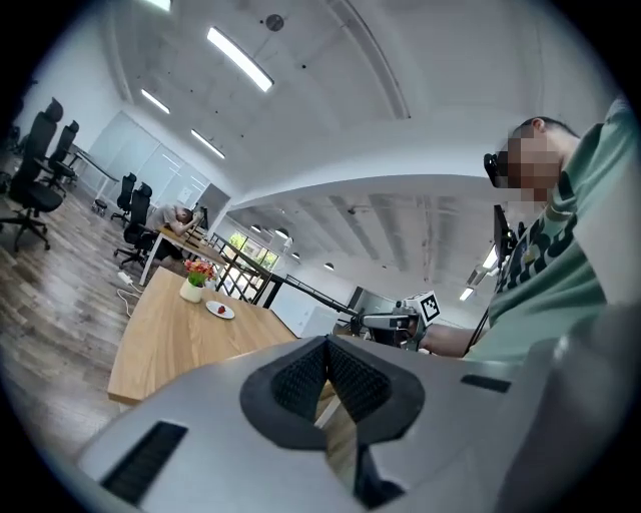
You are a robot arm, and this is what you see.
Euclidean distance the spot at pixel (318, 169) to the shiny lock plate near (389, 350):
no shiny lock plate in this image
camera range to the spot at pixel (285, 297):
1.13 meters
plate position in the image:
(224, 316)
